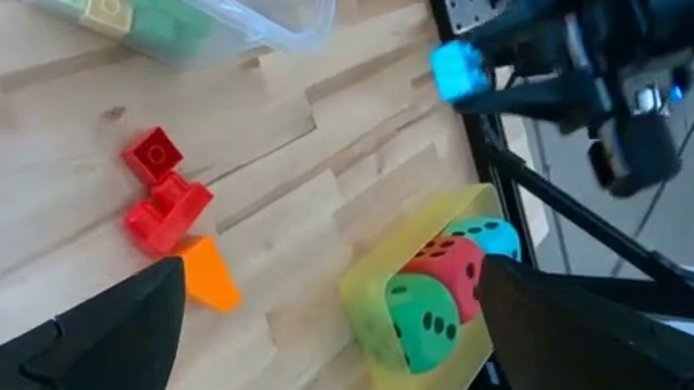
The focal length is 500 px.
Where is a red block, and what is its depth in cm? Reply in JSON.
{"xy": [152, 157], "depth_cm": 38.4}
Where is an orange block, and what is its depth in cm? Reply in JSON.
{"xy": [210, 285], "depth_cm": 39.5}
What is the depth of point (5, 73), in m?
0.333
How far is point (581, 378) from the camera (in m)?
0.075
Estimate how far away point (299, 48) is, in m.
0.313
